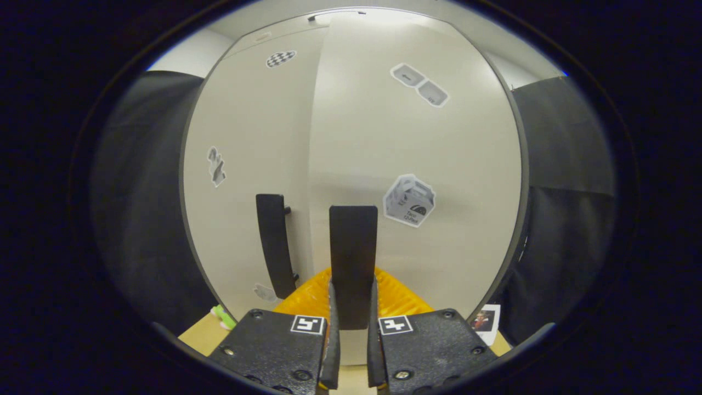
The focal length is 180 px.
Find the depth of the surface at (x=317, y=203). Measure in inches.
~6.1 inches
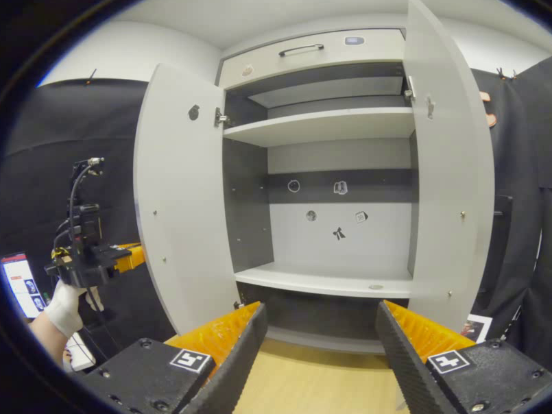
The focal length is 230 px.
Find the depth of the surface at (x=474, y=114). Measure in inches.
~4.4 inches
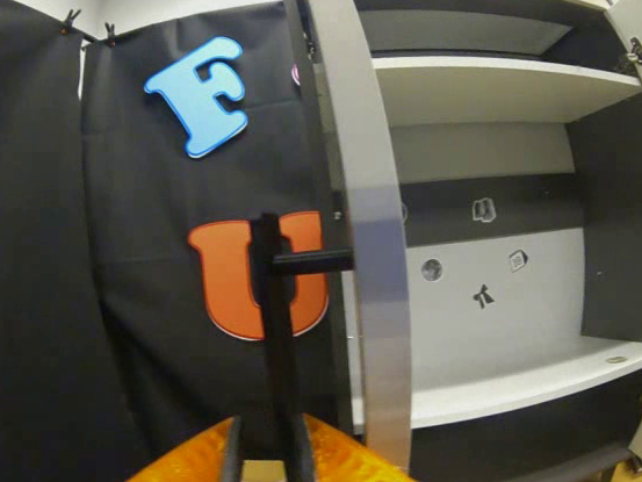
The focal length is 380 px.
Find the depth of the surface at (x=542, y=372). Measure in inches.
~18.5 inches
